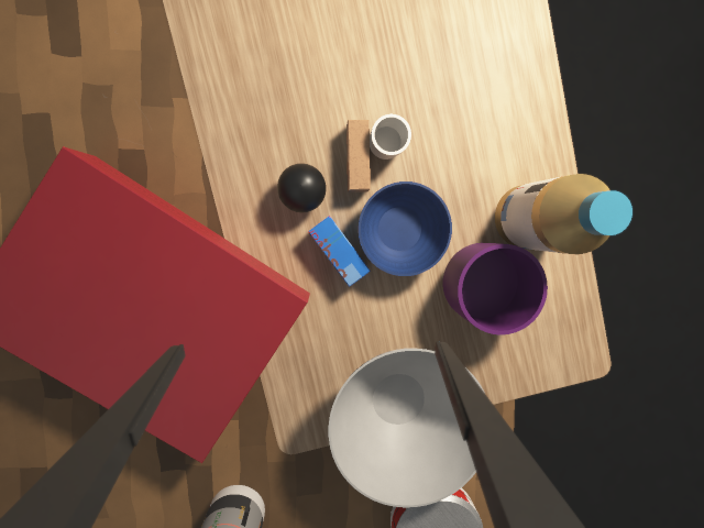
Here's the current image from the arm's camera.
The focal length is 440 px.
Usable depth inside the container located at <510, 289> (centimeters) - 4.9 centimetres
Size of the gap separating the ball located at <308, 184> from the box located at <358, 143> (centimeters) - 2.0 centimetres
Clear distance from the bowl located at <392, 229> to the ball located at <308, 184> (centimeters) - 3.5 centimetres
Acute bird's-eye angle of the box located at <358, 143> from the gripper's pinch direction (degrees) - 89°
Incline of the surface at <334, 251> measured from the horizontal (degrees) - 0°
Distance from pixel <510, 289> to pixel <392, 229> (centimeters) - 13.0 centimetres
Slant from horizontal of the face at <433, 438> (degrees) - 51°
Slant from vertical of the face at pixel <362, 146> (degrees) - 89°
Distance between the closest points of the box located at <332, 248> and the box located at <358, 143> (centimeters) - 2.8 centimetres
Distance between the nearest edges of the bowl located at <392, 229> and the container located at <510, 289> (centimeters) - 1.5 centimetres
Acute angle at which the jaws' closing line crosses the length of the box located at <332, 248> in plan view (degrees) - 54°
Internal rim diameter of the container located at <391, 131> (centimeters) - 2.9 centimetres
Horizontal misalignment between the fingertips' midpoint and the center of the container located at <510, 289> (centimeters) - 15.5 centimetres
